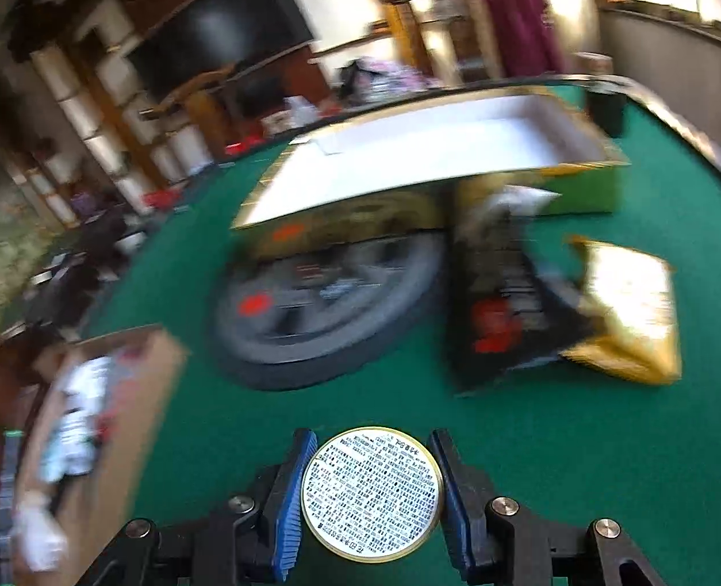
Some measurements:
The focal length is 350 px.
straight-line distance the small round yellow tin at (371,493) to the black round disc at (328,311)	16.8 cm
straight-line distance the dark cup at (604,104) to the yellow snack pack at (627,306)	28.8 cm
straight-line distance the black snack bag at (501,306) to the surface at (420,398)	6.3 cm
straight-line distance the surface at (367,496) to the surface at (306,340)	15.7 cm
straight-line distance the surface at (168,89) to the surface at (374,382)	265.1 cm
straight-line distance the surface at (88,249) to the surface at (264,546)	193.1 cm
